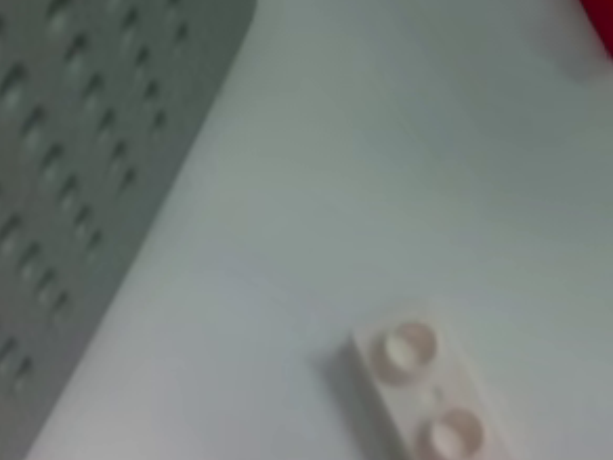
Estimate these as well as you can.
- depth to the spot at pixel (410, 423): 0.207m
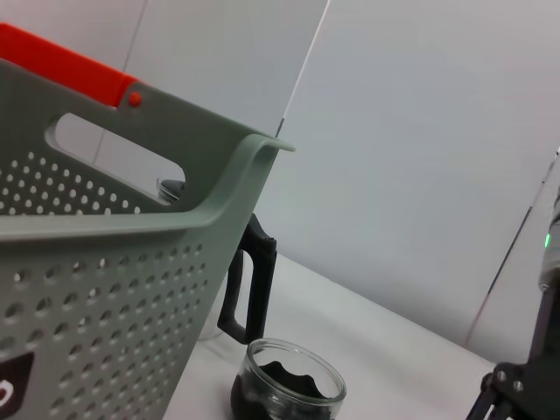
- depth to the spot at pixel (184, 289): 0.235m
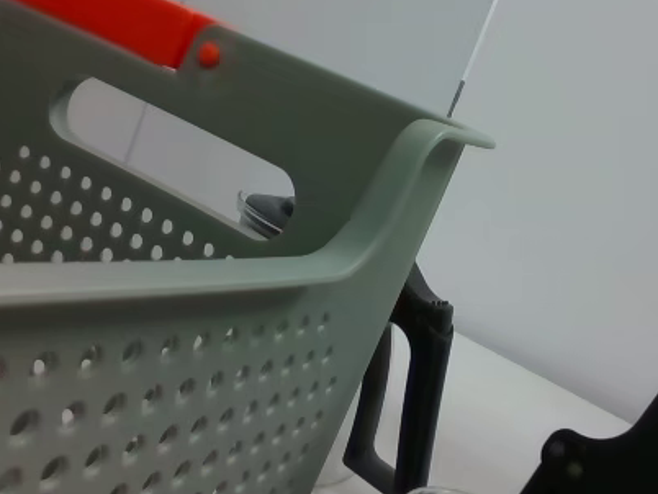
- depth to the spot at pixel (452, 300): 0.892m
